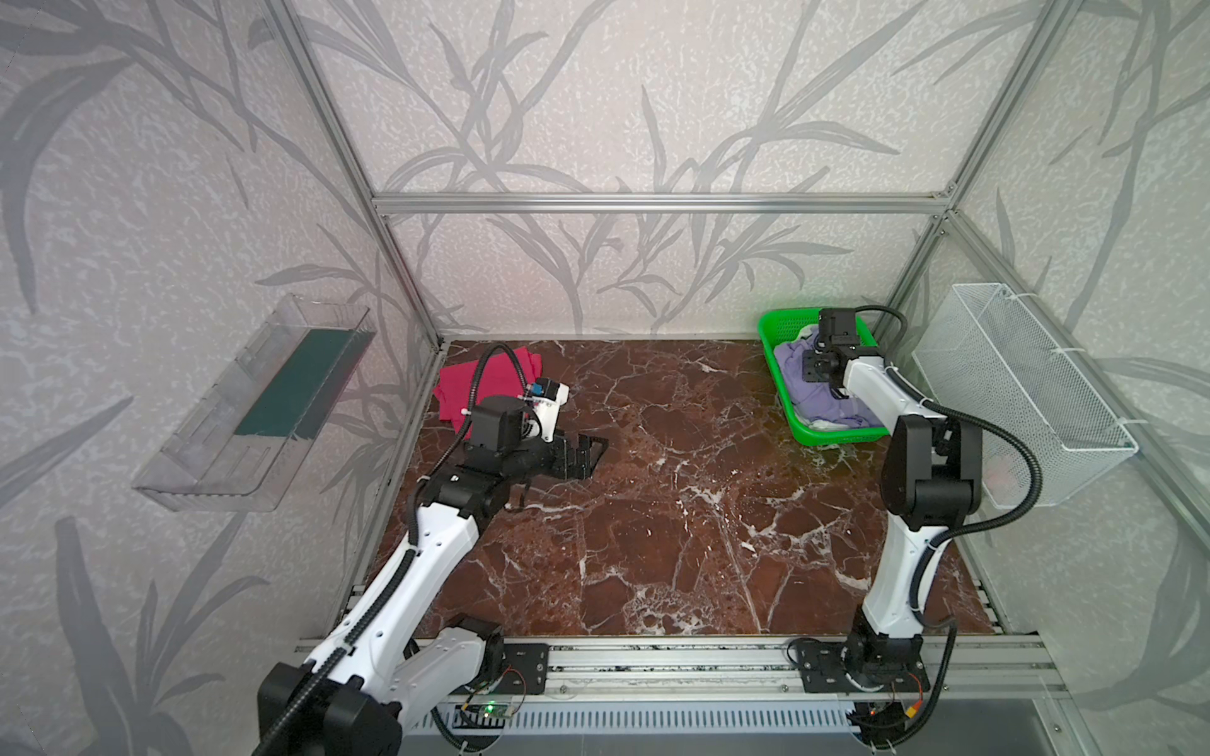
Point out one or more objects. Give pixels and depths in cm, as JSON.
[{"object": "aluminium horizontal frame bar", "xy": [886, 202], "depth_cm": 96.8}, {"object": "green circuit board", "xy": [495, 710], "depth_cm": 71.7}]
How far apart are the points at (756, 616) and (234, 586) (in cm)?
80.5
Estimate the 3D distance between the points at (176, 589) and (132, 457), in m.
0.183
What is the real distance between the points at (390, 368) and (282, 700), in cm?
81.4
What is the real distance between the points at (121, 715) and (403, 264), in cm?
84.5
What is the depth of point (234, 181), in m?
0.664
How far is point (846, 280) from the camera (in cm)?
116.7
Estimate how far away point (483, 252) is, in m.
1.081
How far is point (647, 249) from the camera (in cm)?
108.3
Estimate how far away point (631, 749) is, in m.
0.687
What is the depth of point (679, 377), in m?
1.168
